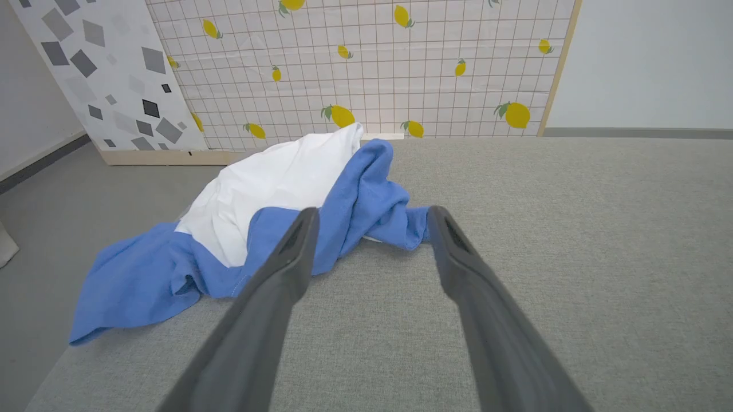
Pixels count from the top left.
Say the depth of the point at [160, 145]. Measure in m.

1.146

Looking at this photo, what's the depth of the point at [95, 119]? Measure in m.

1.099

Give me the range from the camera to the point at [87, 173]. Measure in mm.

1243

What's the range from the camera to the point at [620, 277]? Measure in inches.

9.1

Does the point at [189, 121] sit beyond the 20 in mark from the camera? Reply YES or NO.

YES

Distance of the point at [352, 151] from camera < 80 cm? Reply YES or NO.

YES

